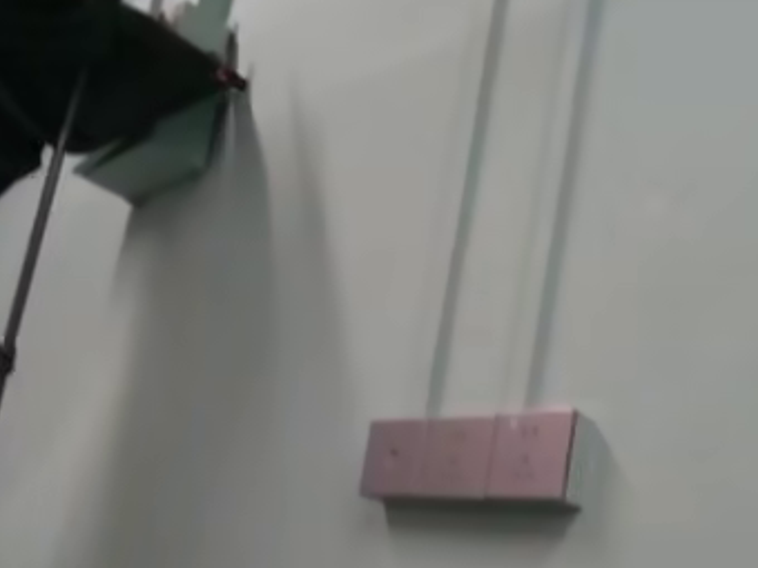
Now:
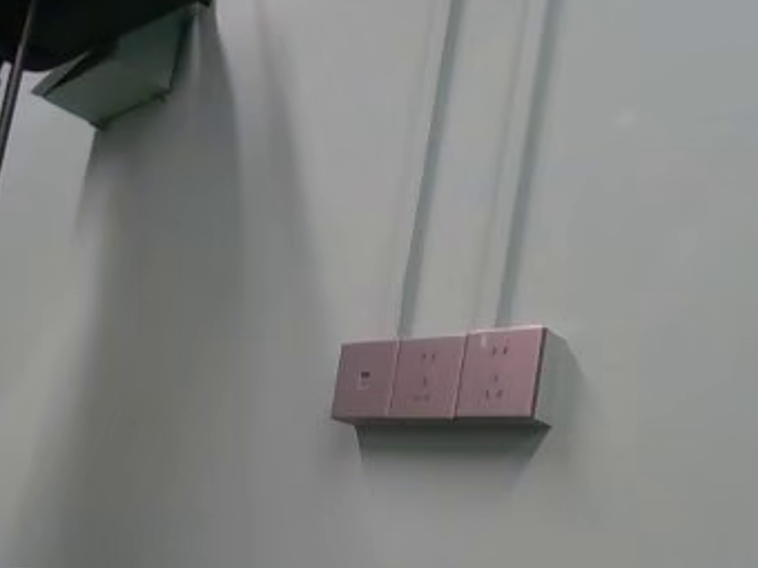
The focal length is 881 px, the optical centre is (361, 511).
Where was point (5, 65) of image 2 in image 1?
[47, 148]
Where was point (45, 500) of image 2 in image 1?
[72, 567]
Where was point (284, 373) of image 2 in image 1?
[312, 447]
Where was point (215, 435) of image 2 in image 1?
[242, 508]
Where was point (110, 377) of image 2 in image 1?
[140, 447]
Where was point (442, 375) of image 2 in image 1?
[471, 455]
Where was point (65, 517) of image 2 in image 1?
out of view
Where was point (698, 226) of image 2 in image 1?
[729, 311]
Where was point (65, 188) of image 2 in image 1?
[101, 261]
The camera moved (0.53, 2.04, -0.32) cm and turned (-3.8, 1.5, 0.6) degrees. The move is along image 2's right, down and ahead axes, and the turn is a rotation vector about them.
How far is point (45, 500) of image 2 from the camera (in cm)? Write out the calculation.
In image 1: (72, 567)
Lens distortion: small
With the camera's turn undone = (72, 567) rotated by (3.8, -1.5, -0.6) degrees = (47, 512)
Parallax in y = 512 - 500 = 12 px
Pixels from centre = 512 - 511 = 1 px
Depth = (focal length * move down - pixels from centre * move ahead) / parallax = (881 * 2.04 - 1 * (-0.32)) / 12 = (1797.24 - (-0.32)) / 12 = 1797.56 / 12 = 149.8 cm
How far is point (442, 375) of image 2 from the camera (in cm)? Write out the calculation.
In image 1: (471, 455)
Lens distortion: small
With the camera's turn undone = (471, 455) rotated by (3.8, -1.5, -0.6) degrees = (447, 395)
Parallax in y = 395 - 375 = 20 px
Pixels from centre = 395 - 511 = -116 px
Depth = (focal length * move down - pixels from centre * move ahead) / parallax = (881 * 2.04 - (-116) * (-0.32)) / 20 = (1797.24 - 37.12) / 20 = 1760.12 / 20 = 88.0 cm
